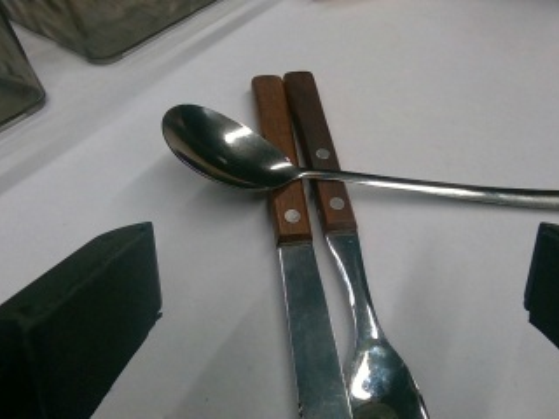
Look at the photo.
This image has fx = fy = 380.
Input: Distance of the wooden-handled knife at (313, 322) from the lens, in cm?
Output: 12.2 centimeters
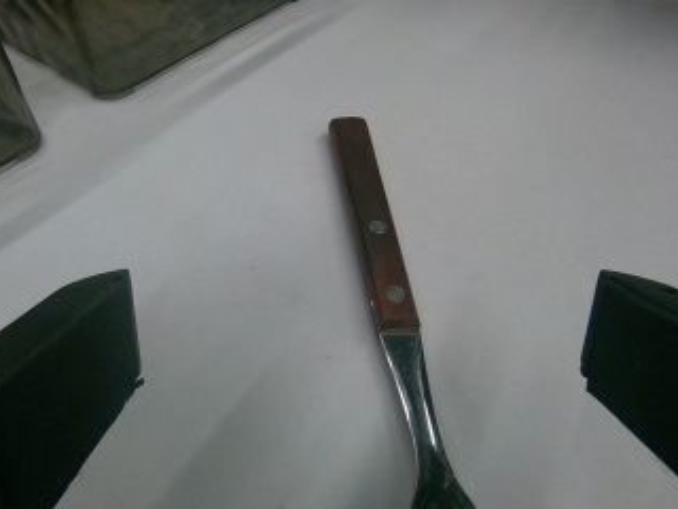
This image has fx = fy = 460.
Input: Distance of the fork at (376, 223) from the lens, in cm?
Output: 15.9 centimeters
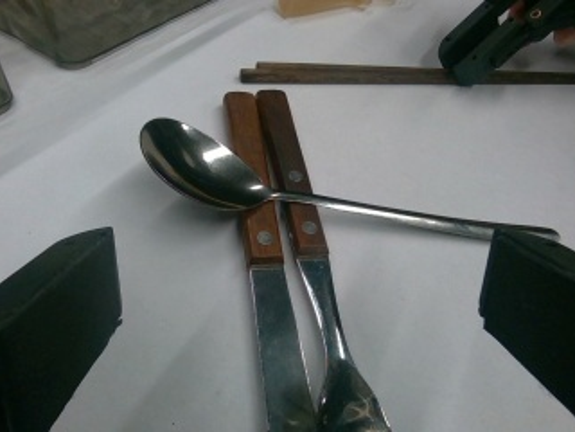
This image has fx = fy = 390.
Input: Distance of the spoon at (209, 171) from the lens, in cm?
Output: 13.9 centimeters
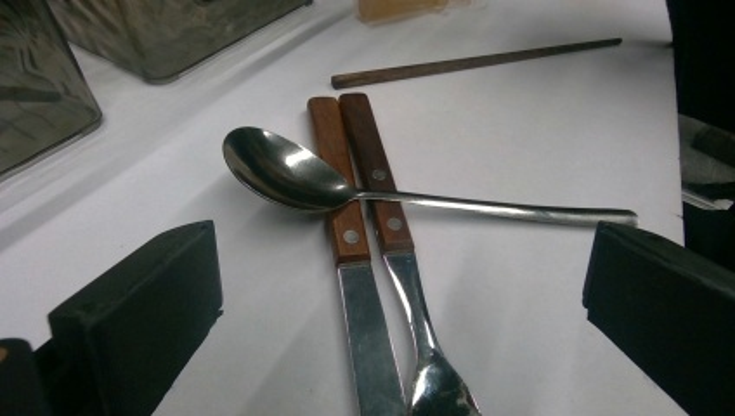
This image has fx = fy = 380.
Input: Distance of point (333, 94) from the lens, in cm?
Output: 21.7 centimeters
